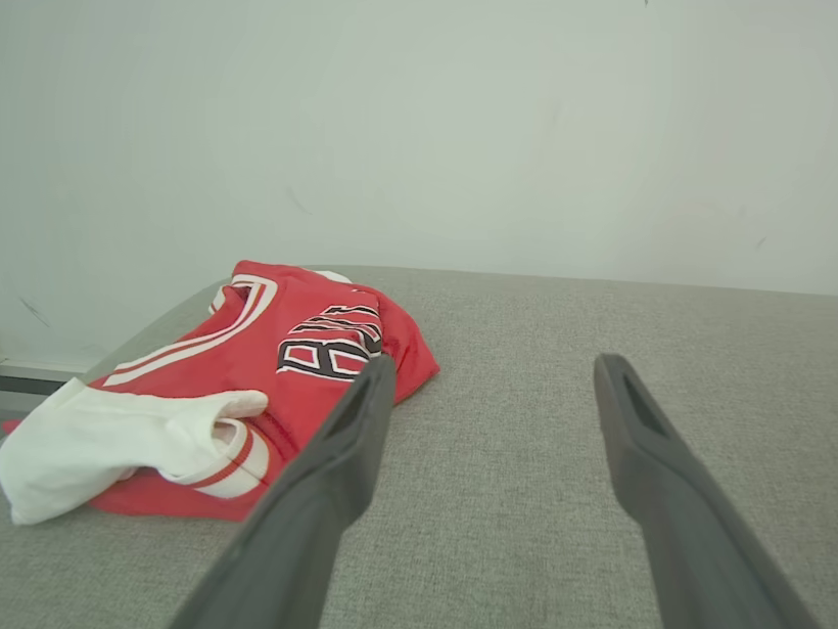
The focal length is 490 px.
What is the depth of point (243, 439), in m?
0.198
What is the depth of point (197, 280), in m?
0.698
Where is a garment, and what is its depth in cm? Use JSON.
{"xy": [172, 439], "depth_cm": 20.0}
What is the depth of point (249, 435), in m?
0.202
